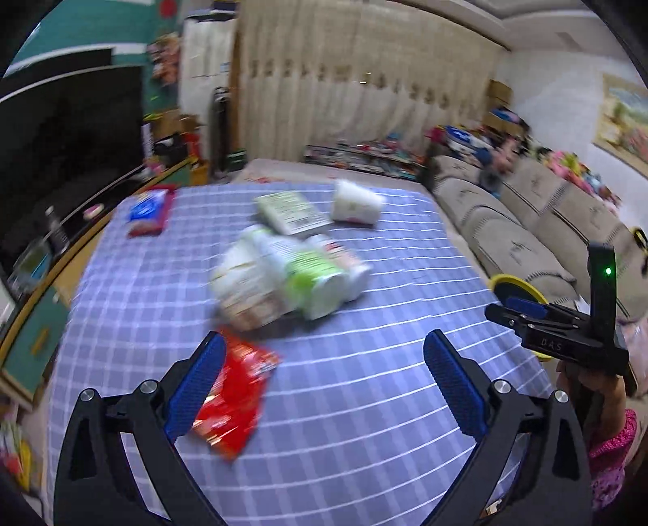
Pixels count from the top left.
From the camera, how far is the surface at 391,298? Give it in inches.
Approximately 11.8 inches.
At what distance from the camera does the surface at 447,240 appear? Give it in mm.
430 millimeters or so.
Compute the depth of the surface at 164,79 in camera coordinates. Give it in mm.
It's 1377 millimeters away.
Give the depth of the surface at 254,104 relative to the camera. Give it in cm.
Around 225.5 centimeters.
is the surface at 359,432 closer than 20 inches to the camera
Yep.
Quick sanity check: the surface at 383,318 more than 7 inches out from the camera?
Yep.
